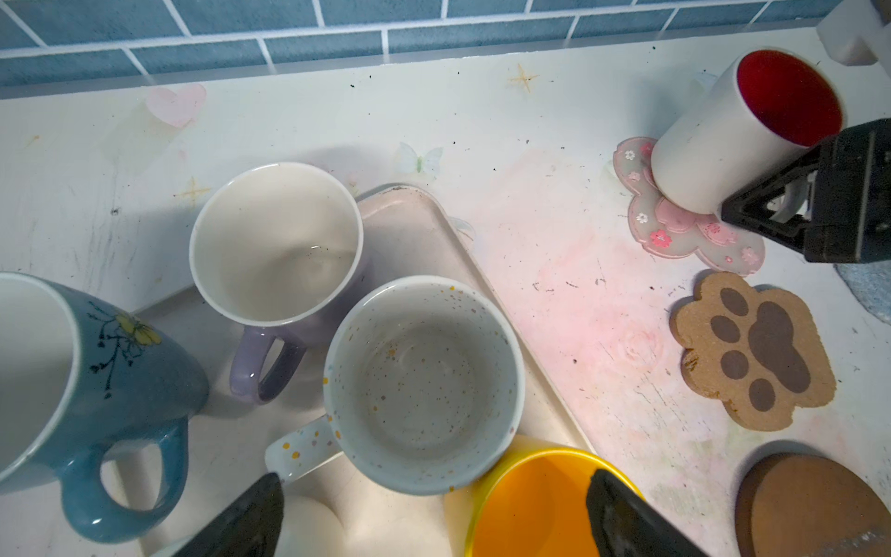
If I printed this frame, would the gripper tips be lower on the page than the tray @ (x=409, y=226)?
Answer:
Yes.
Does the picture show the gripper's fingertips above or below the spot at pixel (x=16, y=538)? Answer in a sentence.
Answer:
The gripper's fingertips appear above the spot at pixel (x=16, y=538) in the picture.
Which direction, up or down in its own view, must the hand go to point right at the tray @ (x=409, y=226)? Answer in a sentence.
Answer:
The gripper, to aim squarely at the tray, must move in the image up.
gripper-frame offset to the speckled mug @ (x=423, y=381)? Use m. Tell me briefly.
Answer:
It's 0.009 metres left, 0.065 metres down and 0.114 metres forward.
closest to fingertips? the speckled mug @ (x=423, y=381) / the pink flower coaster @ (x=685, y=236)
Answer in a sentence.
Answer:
The hand is nearer to either the speckled mug or the pink flower coaster, and that one is the speckled mug.
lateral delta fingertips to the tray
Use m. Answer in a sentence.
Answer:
Laterally, the tray lies away from the gripper tips by 0.022 metres left.
